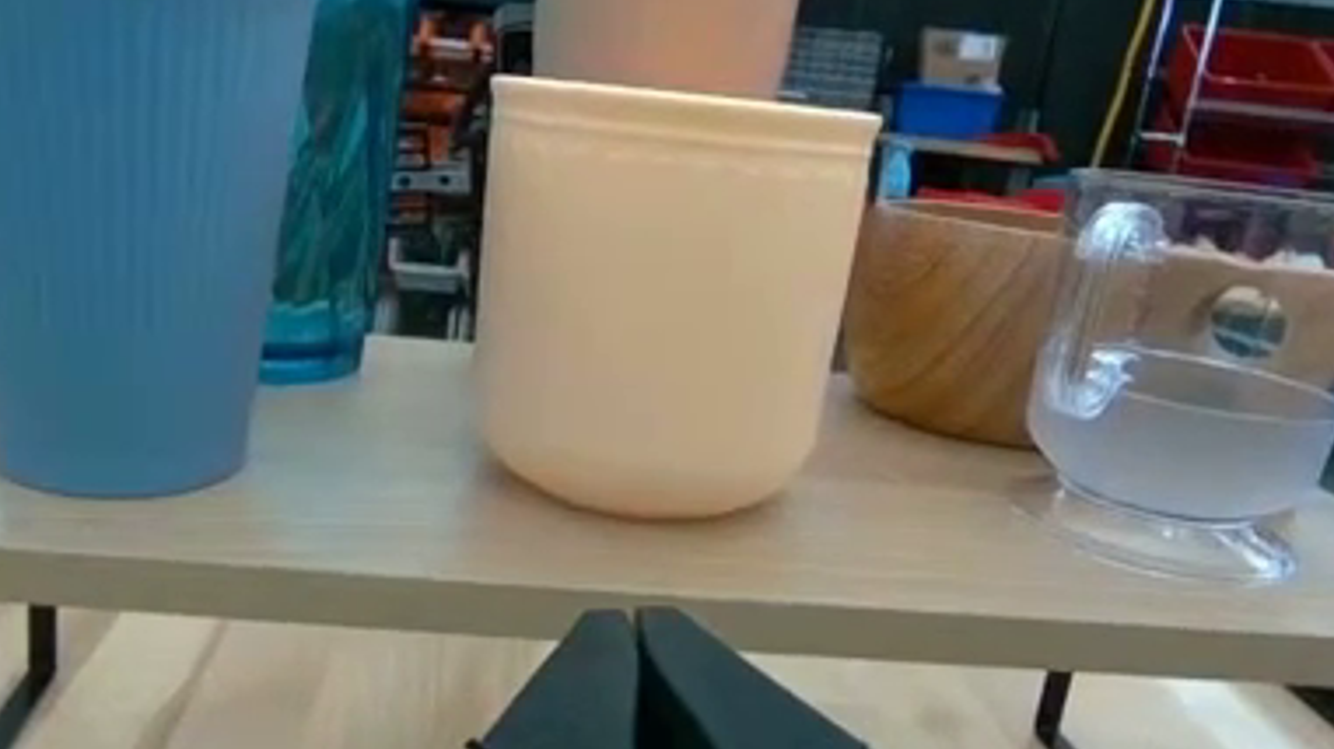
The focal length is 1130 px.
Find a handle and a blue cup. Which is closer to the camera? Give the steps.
Handle: pixel (1122, 239), depth ≈ 22.3 cm
Blue cup: pixel (110, 54), depth ≈ 19.8 cm
Compare the depths: 19.8 < 22.3
Closer to the camera: blue cup
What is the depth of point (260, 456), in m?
0.270
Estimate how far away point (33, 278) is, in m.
0.217
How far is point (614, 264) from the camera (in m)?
0.226
